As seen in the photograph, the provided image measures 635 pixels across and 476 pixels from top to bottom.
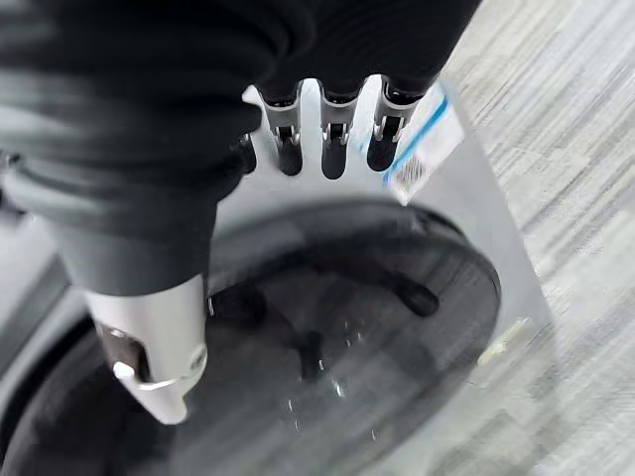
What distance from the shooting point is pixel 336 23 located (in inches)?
2.49

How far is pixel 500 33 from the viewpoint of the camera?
0.92 m

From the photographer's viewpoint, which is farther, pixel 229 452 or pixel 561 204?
pixel 561 204

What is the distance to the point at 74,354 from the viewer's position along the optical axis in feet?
0.57

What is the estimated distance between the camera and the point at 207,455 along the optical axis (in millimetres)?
253

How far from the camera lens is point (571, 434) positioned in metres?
0.50

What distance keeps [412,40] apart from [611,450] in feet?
2.22

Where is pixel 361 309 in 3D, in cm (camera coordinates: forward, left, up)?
(23.5, -4.4, -4.3)

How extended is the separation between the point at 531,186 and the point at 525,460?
0.53 m

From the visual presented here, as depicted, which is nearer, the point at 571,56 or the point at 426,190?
the point at 426,190

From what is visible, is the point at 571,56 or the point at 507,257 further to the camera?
the point at 571,56

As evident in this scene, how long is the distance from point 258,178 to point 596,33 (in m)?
1.01

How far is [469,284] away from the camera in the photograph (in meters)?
0.30

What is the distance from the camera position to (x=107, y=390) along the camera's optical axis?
0.625 feet

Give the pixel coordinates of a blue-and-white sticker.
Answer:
(424, 148)

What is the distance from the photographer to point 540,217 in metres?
0.64

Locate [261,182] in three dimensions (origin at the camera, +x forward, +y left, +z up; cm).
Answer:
(17.4, 2.3, 3.9)

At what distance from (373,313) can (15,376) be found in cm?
22.4
